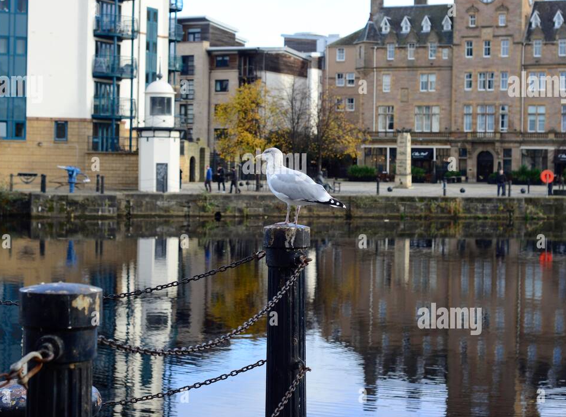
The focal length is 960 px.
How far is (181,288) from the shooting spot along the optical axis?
23.7 meters

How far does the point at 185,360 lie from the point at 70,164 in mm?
41006

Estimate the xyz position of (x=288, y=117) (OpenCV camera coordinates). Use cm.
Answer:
(38, -650, 6916)

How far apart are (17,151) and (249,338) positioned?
3999 centimetres

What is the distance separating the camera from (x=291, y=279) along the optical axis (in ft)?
23.3

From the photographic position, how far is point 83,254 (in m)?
29.7

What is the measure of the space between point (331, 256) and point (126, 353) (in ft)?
50.9

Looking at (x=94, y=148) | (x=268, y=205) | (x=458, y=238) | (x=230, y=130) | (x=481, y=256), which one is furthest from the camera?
(x=230, y=130)

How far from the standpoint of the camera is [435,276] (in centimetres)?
2642

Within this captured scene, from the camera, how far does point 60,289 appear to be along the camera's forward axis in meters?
4.90

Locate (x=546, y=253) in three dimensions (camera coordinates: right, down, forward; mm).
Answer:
(9097, 1546, 33395)

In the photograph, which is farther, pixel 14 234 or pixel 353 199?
pixel 353 199

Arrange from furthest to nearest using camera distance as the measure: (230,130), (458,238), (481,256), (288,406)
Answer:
(230,130) → (458,238) → (481,256) → (288,406)

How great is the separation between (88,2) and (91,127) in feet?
23.3

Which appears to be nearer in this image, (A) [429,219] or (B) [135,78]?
(A) [429,219]

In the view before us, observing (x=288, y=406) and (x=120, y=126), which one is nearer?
(x=288, y=406)

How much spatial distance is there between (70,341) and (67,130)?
5112cm

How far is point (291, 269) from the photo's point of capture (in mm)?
7158

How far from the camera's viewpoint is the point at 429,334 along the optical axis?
17722mm

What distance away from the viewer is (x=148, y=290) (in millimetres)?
7542

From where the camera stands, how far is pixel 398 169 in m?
61.5

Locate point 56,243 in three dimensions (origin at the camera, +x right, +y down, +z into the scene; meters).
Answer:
(-7.76, 1.21, 33.05)

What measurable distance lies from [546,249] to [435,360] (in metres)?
20.7
